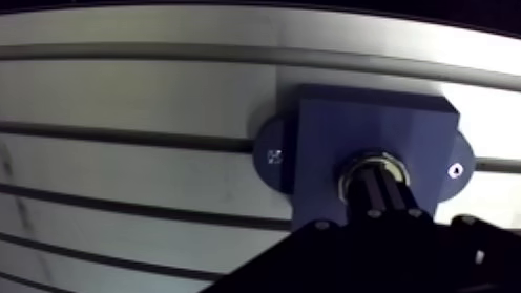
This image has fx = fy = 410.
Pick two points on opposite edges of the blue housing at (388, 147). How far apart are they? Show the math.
True size ≈ 11.2 cm
Edges: (253, 161), (466, 140)
Apparent size = sqrt((466 - 253)^2 + (161 - 140)^2) = 214 px
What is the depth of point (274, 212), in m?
0.232
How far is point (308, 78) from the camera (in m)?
0.197
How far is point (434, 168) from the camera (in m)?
0.188
